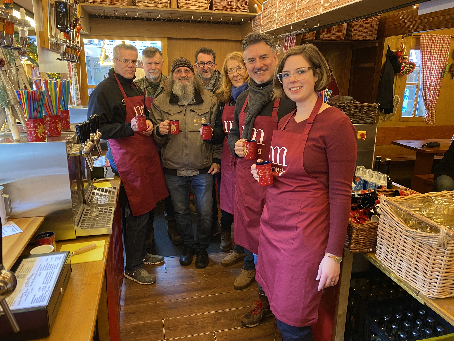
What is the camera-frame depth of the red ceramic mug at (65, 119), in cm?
186.6
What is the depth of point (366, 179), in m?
2.131
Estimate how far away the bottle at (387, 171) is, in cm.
219.3
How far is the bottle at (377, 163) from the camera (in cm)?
224.6
